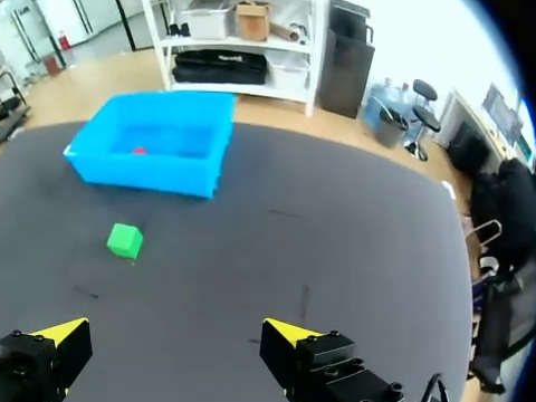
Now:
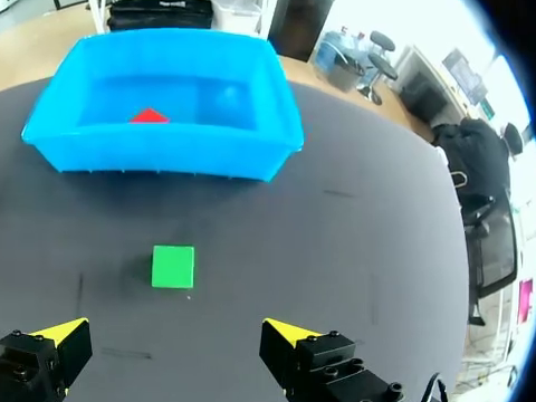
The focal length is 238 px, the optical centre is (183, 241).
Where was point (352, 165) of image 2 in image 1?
[306, 191]
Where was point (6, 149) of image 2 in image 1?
[61, 161]
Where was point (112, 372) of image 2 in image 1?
[75, 302]
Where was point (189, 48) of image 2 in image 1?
[183, 104]
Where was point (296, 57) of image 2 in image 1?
[343, 113]
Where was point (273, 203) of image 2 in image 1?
[214, 213]
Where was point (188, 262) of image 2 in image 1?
[133, 235]
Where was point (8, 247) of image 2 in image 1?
[46, 219]
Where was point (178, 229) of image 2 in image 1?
[143, 222]
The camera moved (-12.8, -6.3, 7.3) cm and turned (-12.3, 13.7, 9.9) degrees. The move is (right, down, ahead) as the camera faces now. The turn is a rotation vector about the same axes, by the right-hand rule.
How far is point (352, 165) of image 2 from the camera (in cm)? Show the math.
In image 1: (306, 191)
Lens distortion: too large to triangulate
Depth ≈ 22.7 cm
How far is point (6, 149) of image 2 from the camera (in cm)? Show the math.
In image 1: (61, 161)
Lens distortion: too large to triangulate
Depth ≈ 23.0 cm
